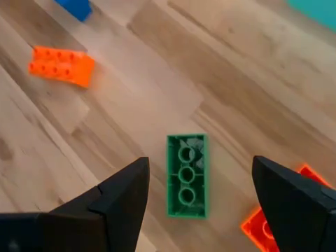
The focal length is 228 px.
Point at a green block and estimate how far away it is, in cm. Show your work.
Pixel: (186, 176)
Edge pixels: (187, 134), (187, 218)
Apparent size = 218 − 134 = 84 px
Actual size ≈ 6.9 cm
Depth = focal length × actual size ÷ apparent size = 228 × 6.9 ÷ 84 = 18.7 cm
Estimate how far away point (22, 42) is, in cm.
27.4
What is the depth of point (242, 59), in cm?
20.0
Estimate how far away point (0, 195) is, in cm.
25.2
